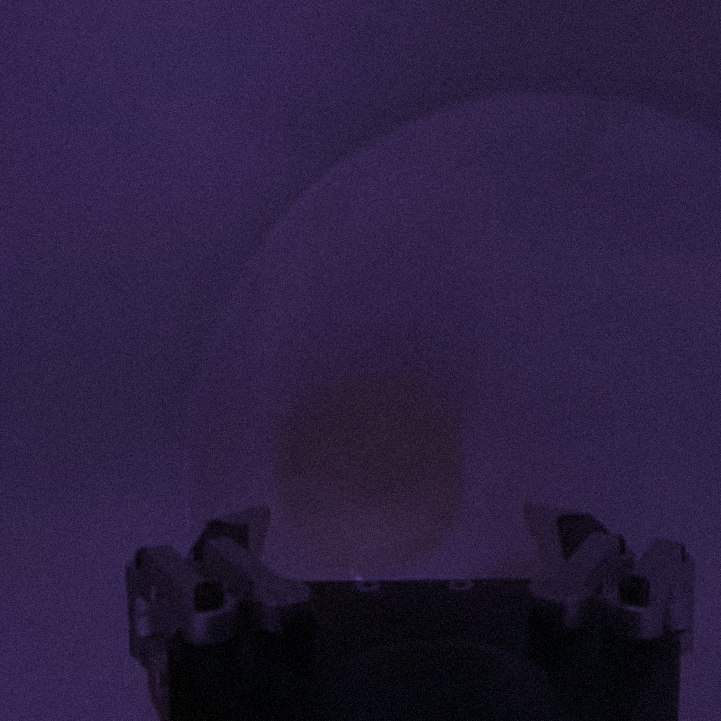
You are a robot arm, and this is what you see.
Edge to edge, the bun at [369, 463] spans 7.6 centimetres.
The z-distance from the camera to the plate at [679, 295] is 29.3 centimetres.
